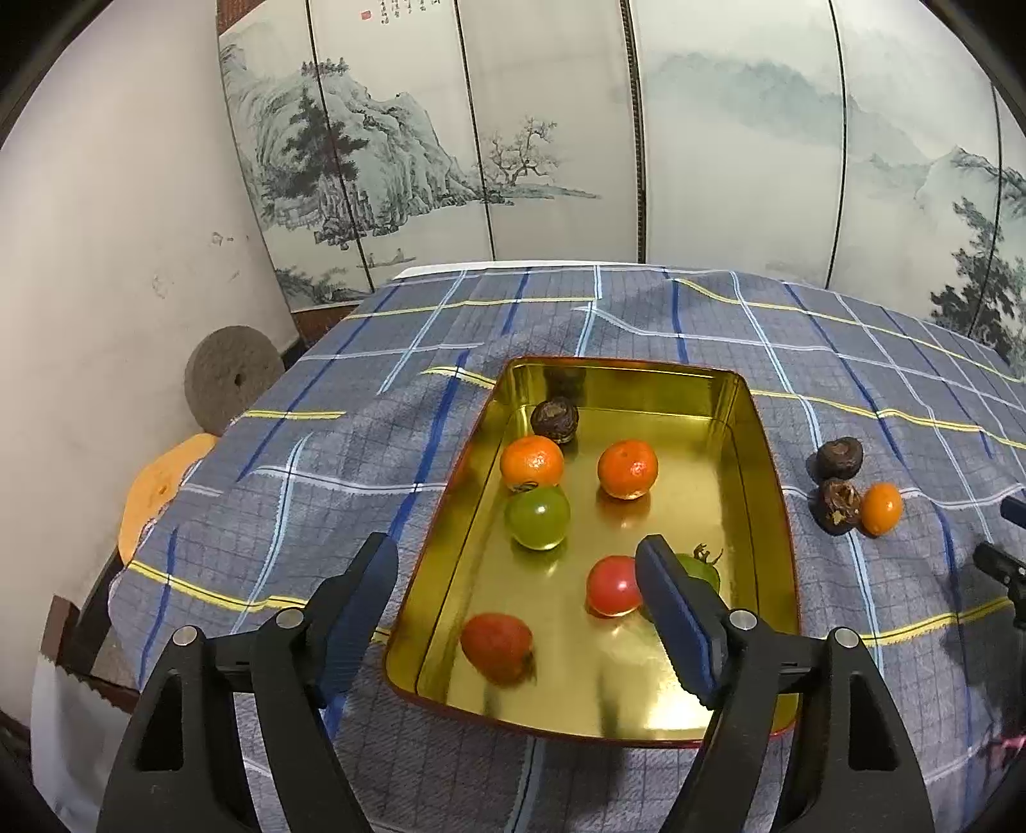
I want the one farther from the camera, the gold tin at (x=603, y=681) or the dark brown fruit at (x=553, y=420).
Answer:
dark brown fruit
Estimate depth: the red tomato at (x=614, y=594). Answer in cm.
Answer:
17
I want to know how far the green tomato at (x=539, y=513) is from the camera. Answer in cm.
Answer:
21
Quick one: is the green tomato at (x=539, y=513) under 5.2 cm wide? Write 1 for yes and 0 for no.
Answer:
1
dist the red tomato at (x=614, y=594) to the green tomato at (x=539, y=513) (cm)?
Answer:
6
